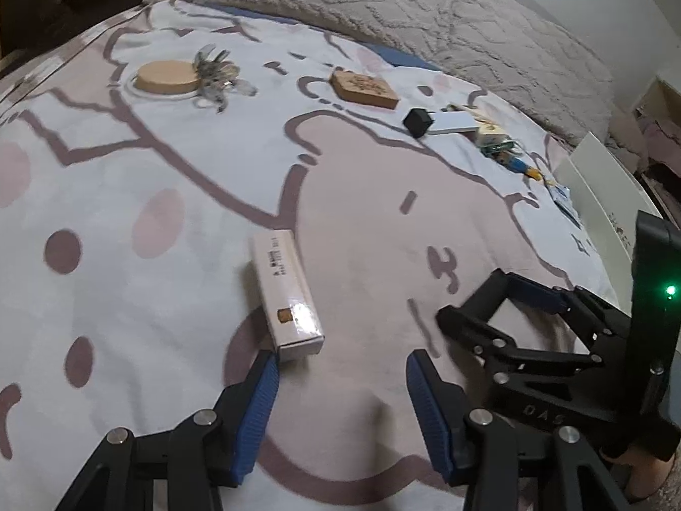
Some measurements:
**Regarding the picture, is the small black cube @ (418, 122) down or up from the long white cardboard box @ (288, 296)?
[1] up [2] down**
1

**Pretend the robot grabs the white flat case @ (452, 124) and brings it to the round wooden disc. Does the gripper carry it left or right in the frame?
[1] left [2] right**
1

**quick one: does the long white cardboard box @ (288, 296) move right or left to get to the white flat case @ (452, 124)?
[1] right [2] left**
1

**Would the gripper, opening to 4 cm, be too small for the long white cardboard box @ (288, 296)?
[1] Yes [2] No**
2

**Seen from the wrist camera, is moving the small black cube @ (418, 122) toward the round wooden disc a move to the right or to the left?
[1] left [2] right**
1

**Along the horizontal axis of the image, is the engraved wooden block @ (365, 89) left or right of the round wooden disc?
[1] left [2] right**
2

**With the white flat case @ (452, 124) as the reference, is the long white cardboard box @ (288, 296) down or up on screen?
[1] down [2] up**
1

